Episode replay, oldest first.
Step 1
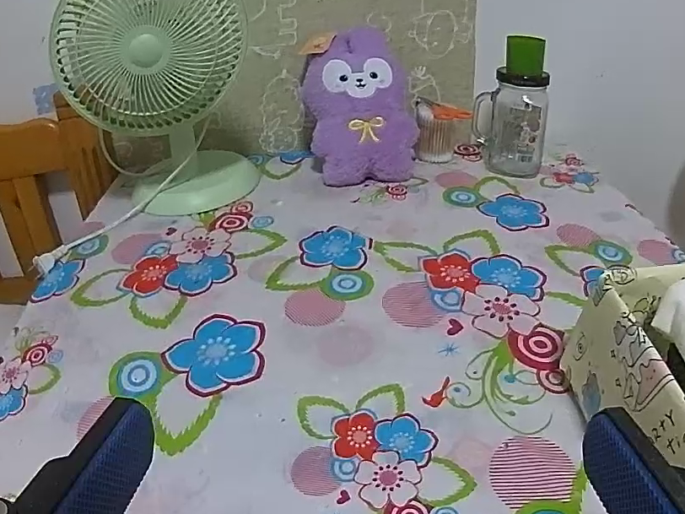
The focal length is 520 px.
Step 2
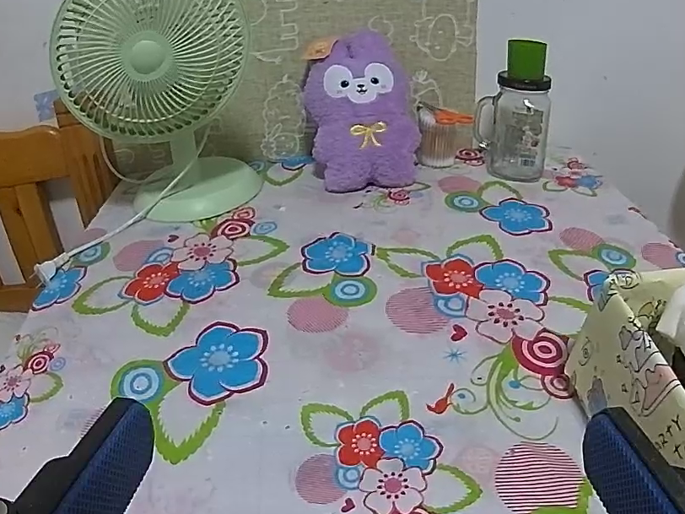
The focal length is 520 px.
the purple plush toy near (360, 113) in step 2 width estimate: 14 centimetres.
